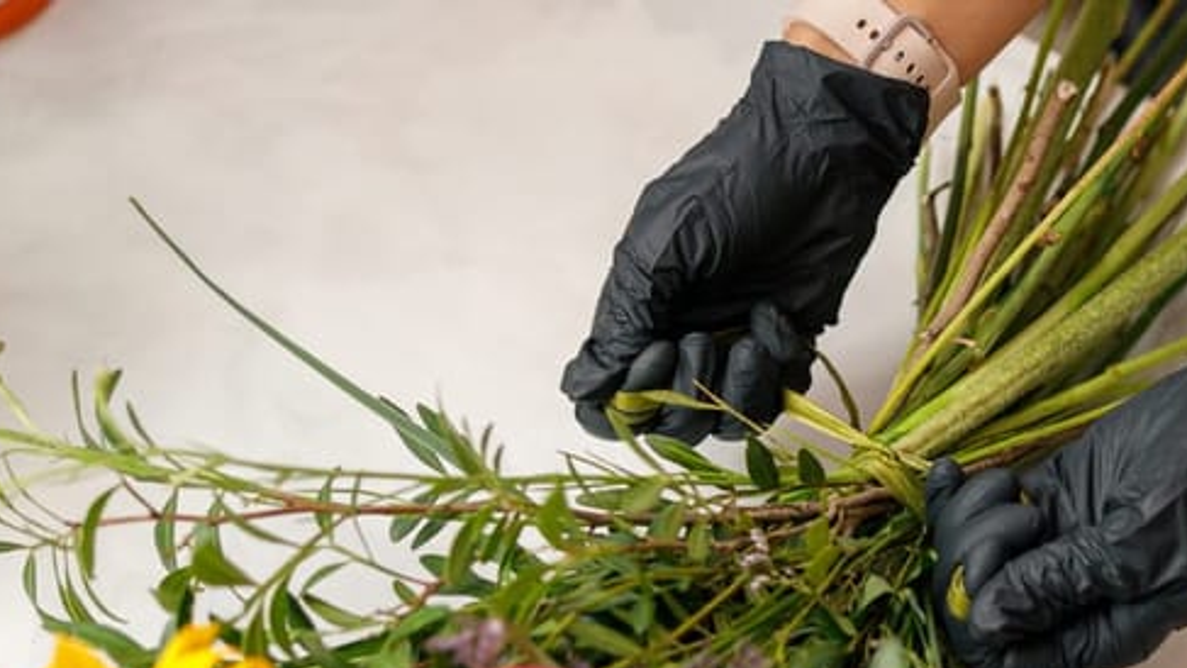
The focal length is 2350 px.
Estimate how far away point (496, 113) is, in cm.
112.8
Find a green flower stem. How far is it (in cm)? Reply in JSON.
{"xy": [1127, 374], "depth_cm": 96.9}
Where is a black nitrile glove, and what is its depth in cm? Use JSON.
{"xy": [1146, 513], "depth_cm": 84.9}
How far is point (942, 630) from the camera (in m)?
0.88
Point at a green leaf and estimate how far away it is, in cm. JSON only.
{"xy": [310, 359], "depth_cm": 83.3}
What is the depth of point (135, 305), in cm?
103.7
